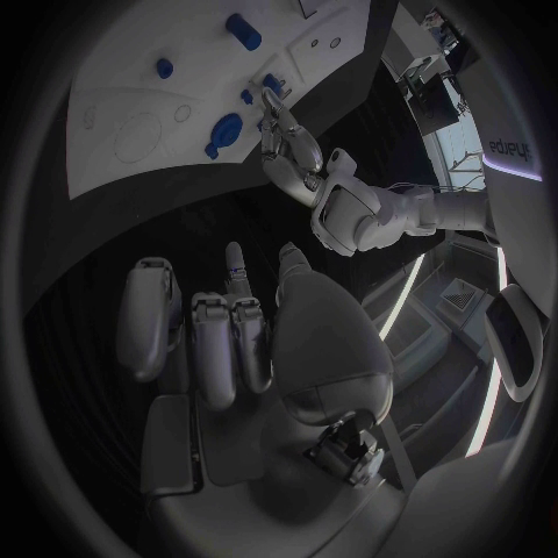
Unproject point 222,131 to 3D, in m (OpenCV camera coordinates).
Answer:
(-0.088, -0.195, 0.207)

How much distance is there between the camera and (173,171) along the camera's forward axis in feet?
0.716

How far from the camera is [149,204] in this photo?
9.04 inches

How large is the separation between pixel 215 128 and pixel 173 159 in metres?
0.080

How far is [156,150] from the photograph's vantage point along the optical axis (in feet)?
0.487

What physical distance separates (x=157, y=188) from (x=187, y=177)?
0.228 feet

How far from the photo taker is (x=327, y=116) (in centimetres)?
43.7

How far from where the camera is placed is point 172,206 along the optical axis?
30.8cm

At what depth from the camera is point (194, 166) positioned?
255mm

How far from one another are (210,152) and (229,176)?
7.41 inches

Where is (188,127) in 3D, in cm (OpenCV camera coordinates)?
(-12.4, -17.3, 16.2)

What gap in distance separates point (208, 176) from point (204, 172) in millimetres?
29

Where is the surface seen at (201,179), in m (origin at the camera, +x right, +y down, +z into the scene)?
(-0.175, -0.187, 0.316)

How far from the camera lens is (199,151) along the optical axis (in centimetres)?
22.5

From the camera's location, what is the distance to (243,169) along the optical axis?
1.421ft

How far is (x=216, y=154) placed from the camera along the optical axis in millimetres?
237
